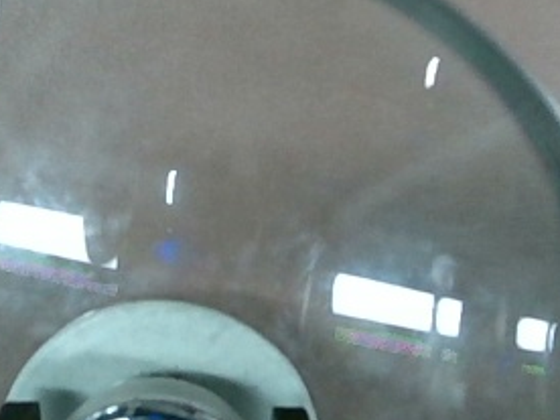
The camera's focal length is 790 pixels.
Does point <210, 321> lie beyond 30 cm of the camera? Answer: no
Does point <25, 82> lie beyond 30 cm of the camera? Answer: no
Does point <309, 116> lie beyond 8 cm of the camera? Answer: yes
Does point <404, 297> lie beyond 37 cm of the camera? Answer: no
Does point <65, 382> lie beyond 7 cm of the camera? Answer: yes
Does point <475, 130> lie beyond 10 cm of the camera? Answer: yes
